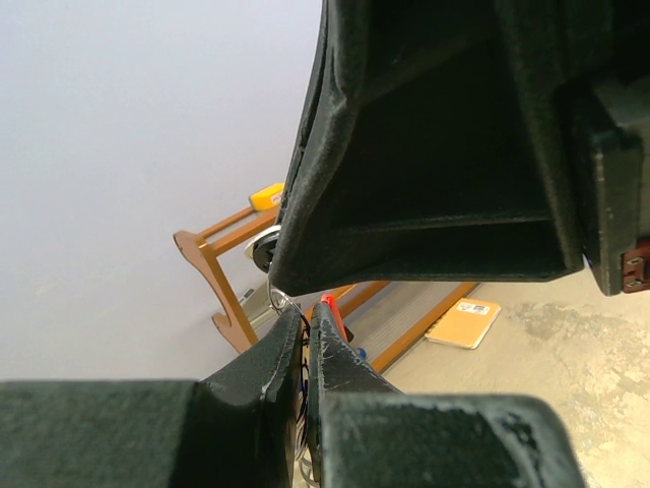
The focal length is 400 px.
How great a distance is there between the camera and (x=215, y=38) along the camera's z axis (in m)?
0.590

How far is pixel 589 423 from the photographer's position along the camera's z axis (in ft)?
1.335

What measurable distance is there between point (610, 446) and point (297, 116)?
613 mm

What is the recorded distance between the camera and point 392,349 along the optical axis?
1.971 feet

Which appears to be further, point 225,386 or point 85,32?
point 85,32

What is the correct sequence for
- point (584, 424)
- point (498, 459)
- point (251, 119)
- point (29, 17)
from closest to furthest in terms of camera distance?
point (498, 459) < point (584, 424) < point (29, 17) < point (251, 119)

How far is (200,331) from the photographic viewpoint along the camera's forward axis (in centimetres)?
62.3

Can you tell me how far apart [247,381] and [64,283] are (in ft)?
1.809

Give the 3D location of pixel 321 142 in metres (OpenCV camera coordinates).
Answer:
(-0.001, -0.017, 0.066)

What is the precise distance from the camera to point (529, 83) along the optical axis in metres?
0.046

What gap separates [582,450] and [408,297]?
0.385 metres

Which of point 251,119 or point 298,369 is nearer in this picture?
point 298,369

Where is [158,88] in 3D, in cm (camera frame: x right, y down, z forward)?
(-24.3, -22.5, 55.6)

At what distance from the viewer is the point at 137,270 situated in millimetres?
565

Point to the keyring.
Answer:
[277,298]

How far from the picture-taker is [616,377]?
17.41 inches

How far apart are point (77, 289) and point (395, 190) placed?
1.872 feet

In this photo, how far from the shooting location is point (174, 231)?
0.588 metres
